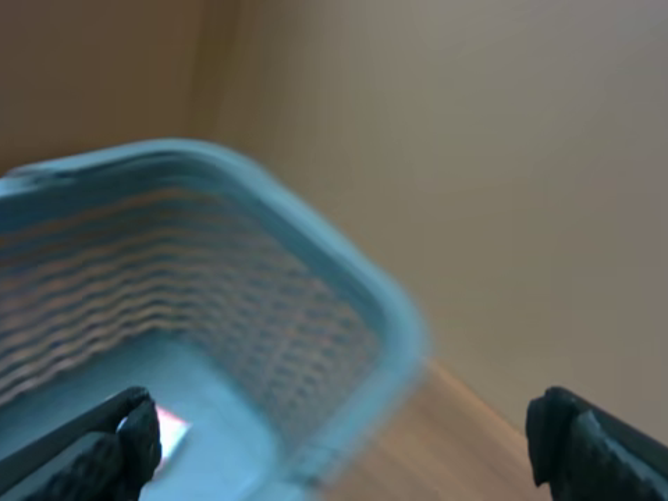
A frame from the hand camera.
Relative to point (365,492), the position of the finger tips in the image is higher.
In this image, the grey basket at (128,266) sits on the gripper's left.
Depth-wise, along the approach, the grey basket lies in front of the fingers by 13 inches.
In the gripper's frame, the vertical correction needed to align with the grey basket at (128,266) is 5 inches down.
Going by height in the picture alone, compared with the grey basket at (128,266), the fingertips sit lower.
